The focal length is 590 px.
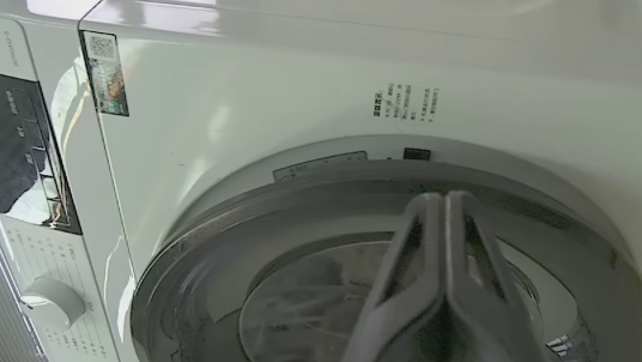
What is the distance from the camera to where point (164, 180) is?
49.5 cm

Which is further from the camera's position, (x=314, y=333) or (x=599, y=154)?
(x=314, y=333)

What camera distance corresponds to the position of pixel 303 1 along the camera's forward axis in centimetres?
46.0

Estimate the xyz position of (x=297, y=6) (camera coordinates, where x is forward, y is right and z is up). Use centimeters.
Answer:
(45.4, -1.9, 13.5)

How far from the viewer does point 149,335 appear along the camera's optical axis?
0.56 meters

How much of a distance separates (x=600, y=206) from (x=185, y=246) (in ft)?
1.08

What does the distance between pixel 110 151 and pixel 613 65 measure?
389mm

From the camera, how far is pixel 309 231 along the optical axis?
46.0cm

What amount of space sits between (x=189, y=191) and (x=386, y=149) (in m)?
0.17

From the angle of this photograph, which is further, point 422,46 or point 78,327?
point 78,327

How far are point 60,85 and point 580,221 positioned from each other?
39.1 centimetres

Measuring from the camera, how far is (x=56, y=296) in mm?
603

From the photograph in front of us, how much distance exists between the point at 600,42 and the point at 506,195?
149 mm

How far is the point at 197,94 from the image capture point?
43.9 centimetres

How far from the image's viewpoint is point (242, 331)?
588 millimetres

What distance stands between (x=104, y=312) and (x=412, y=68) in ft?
1.30

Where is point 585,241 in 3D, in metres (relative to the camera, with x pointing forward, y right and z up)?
(0.414, 0.193, -0.046)

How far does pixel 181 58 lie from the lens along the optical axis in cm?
42.2

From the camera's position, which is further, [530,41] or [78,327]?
[78,327]

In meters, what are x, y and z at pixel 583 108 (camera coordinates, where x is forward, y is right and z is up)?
(0.398, 0.188, 0.051)

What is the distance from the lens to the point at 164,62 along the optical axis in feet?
1.40
